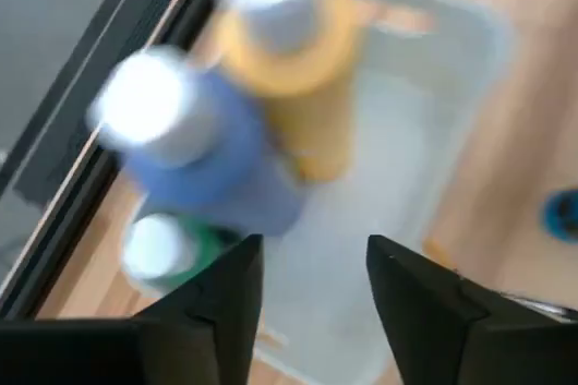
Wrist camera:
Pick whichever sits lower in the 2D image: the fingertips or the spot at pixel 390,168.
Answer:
the fingertips
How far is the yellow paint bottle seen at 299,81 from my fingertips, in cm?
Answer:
5.5 centimetres
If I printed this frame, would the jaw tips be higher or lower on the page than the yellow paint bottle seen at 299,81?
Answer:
lower
